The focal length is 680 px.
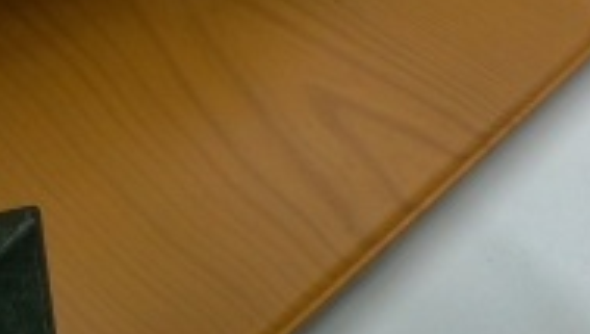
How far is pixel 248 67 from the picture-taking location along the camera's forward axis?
249mm

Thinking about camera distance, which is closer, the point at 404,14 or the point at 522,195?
the point at 522,195

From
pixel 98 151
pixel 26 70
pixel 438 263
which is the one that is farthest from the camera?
pixel 26 70

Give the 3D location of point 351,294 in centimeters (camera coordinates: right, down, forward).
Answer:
(1.7, 3.8, 20.2)

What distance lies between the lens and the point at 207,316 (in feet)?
0.656

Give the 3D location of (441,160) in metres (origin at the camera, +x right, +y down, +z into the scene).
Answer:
(0.049, -0.002, 0.224)

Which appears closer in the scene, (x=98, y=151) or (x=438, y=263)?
(x=438, y=263)

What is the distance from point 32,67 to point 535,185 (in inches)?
7.25

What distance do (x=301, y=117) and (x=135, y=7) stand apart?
85 millimetres

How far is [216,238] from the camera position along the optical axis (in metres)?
0.213

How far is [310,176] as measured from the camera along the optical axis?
223 millimetres

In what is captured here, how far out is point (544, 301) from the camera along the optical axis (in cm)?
19.7

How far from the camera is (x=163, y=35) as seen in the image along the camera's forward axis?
0.852ft

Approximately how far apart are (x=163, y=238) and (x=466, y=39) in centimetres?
13.2

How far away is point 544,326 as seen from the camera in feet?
0.635

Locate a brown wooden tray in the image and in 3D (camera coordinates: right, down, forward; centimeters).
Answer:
(176,76), at (-4.3, -3.3, 24.9)

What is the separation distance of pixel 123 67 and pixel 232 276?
95mm

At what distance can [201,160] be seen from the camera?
0.751ft
